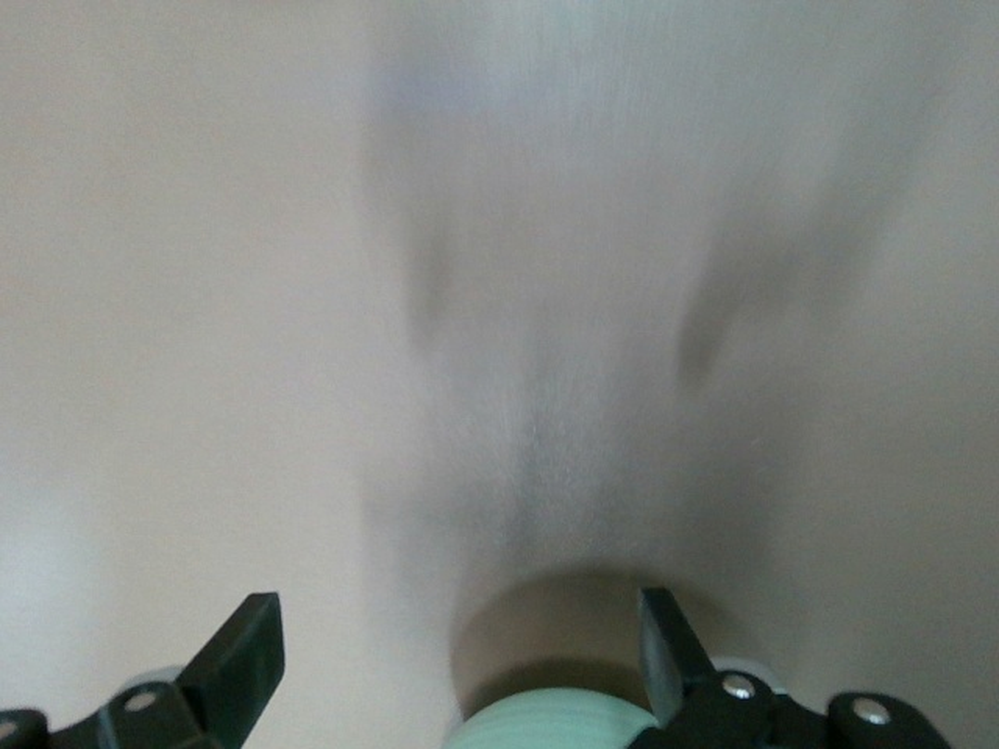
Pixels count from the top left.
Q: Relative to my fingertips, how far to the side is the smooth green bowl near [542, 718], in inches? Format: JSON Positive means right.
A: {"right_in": 1.0}
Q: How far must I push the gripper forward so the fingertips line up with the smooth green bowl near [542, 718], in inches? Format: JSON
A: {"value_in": 1.9}
